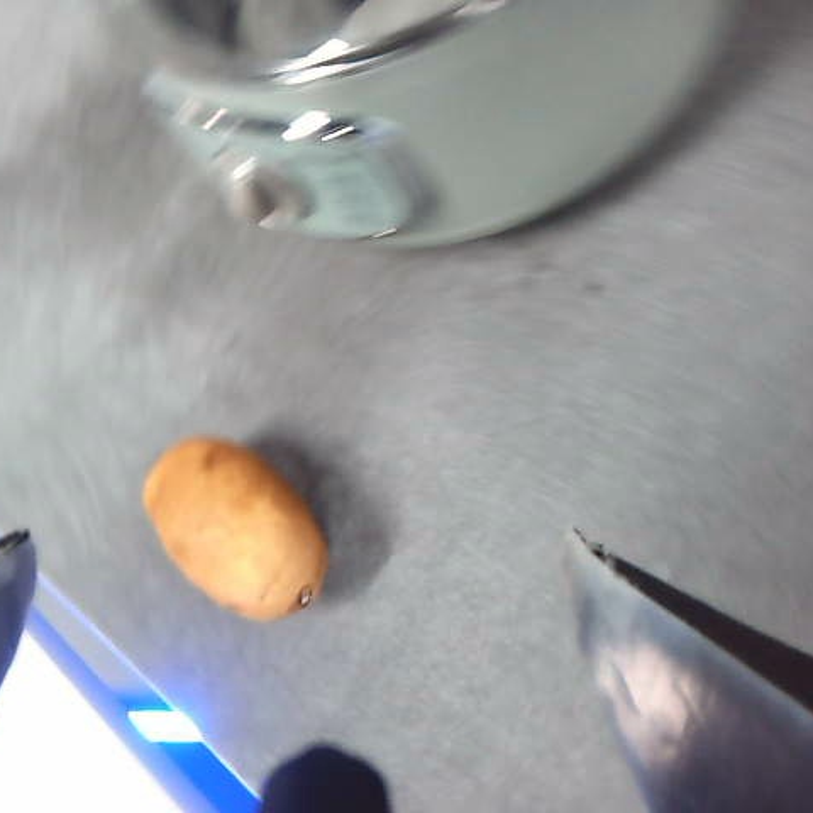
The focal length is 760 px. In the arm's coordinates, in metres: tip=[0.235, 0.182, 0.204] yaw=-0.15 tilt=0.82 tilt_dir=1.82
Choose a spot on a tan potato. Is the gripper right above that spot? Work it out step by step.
Tan potato: pixel (239, 532)
Going straight down, the gripper lands at: (501, 636)
Gap right in the image ≈ -0.094 m
Gap up in the image ≈ 0.038 m
Image right, in the arm's axes = (cos(yaw), sin(yaw)) = (cos(-0.15), sin(-0.15)) = (0.989, -0.149)
Image up, in the arm's axes = (-sin(yaw), cos(yaw)) = (0.149, 0.989)
Move = gap right × image right + gap up × image up = -0.094 × (0.989, -0.149) + 0.038 × (0.149, 0.989) = (-0.087, 0.052) m
Goal = tip + move = (0.235, 0.182) + (-0.087, 0.052) = (0.148, 0.234) m
Length of the move = √((-0.087)² + 0.052²) = 0.101 m
Lined up (within 0.02 m)? 0.101 ≥ 0.02, so no
